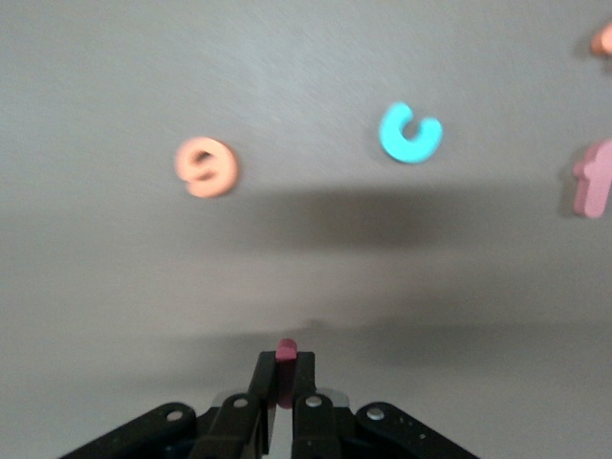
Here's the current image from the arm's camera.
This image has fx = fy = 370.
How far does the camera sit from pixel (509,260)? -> 175 millimetres.
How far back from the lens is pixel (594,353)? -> 183 millimetres.
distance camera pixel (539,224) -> 170 millimetres.
